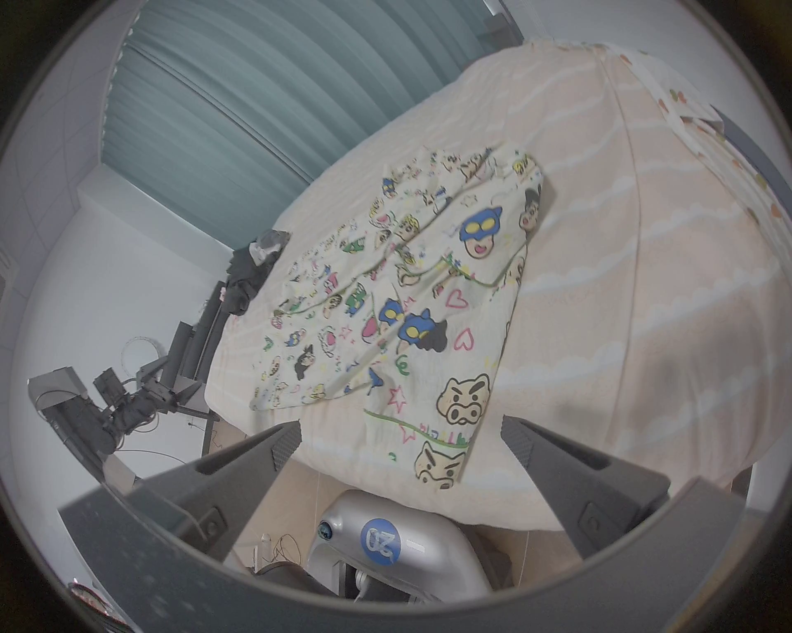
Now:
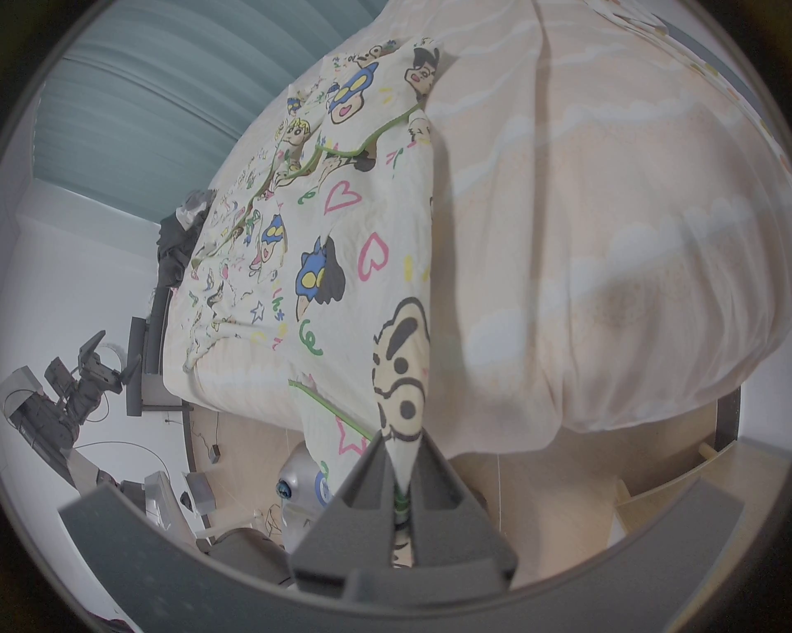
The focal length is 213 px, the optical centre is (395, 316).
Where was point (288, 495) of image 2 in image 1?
[329, 536]
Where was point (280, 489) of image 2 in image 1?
[322, 530]
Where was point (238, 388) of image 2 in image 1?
[336, 456]
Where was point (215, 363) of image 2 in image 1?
[305, 423]
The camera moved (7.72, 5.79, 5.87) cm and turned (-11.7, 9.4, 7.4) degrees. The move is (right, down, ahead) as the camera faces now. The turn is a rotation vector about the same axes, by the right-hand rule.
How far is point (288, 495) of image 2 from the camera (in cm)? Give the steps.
In image 1: (329, 536)
Lens distortion: too large to triangulate
Depth ≈ 33.8 cm
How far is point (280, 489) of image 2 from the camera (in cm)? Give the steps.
In image 1: (322, 530)
Lens distortion: too large to triangulate
Depth ≈ 34.4 cm
